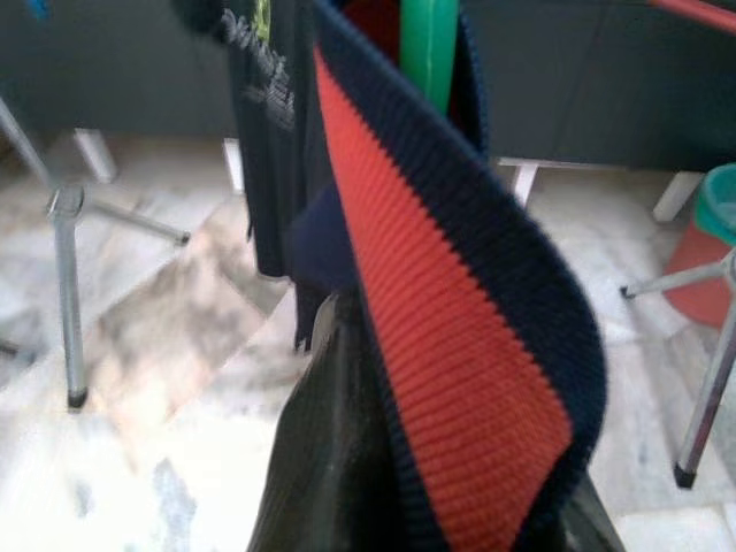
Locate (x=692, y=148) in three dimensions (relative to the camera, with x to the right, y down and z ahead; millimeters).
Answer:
(620, -249, 891)

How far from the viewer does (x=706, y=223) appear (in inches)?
33.82

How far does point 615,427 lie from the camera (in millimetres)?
803

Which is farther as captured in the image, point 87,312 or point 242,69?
point 87,312

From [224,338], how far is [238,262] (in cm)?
20.1

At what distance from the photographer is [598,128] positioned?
88.1 centimetres

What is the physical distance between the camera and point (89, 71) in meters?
0.904

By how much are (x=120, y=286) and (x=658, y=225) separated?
126.6 cm

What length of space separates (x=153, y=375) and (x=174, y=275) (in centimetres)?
24.7

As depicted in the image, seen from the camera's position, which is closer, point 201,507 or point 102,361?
point 201,507

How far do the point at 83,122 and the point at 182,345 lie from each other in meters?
0.551

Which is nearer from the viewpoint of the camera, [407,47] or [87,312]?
[407,47]

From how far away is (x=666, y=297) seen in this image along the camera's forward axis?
0.985 meters

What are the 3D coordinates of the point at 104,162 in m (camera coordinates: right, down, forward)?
(-0.690, -0.294, 1.180)

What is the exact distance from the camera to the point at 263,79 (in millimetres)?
490

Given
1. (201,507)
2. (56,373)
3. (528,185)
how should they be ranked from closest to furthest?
1. (201,507)
2. (56,373)
3. (528,185)

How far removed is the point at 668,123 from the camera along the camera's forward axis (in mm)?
859

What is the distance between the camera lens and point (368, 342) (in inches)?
2.61

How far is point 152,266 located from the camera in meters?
1.031

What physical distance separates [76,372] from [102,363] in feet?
0.243

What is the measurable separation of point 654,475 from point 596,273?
438 mm

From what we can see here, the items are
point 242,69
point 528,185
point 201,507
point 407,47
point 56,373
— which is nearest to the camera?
point 407,47

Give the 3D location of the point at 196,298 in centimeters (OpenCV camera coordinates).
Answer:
(-37.2, 4.5, 97.3)
